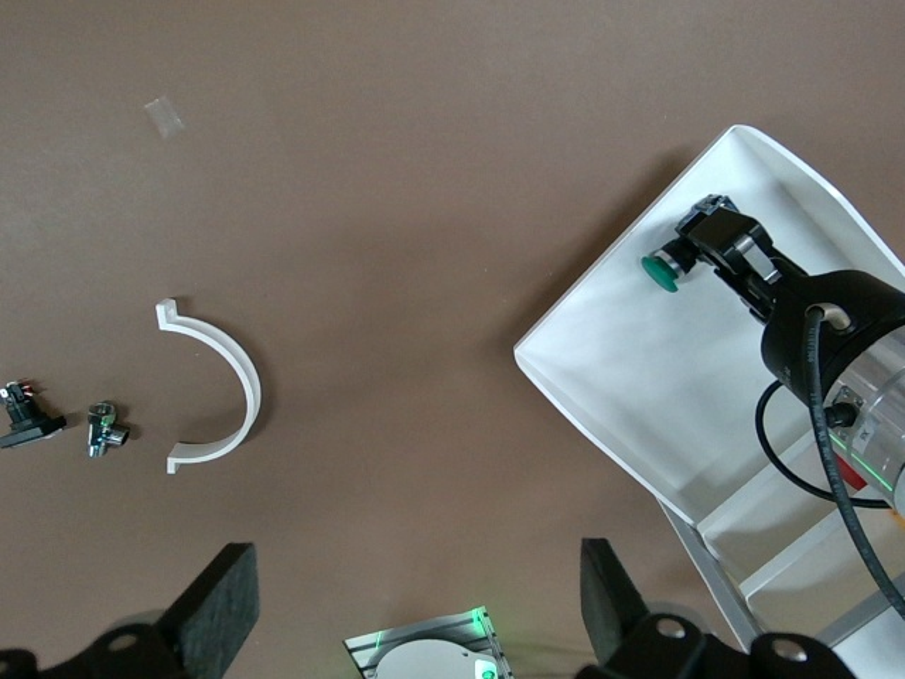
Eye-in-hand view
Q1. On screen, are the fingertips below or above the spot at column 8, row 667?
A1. above

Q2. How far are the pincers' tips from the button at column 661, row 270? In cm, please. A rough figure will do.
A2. approximately 34cm

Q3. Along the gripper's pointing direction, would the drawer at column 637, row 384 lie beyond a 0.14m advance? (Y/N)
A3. Y

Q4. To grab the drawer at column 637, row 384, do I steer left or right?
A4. right

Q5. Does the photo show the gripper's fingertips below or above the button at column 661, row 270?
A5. below

